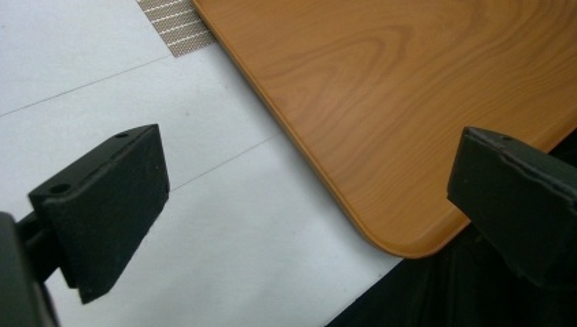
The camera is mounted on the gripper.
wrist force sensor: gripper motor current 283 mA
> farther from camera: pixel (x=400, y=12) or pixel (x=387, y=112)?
Pixel (x=400, y=12)
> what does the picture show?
A gripper's two dark fingers are seen over a white surface and the rounded corner of a brown wood-grain panel, with a bit of beige striped material at the top.
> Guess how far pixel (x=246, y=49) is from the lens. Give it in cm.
Approx. 21.6 centimeters
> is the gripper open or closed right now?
It's open, with the two fingers well apart.
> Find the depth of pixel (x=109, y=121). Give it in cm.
Approx. 18.1 centimeters
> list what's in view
A wood-grain board or tray with a rounded corner, a white surface with thin seam lines, a patch of beige woven-looking material, a dark area at the lower right, and two dark gripper fingers.
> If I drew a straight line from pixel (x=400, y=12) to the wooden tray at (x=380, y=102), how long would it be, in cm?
Approx. 10.3 centimeters
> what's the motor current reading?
The gripper motor current is 283 mA.
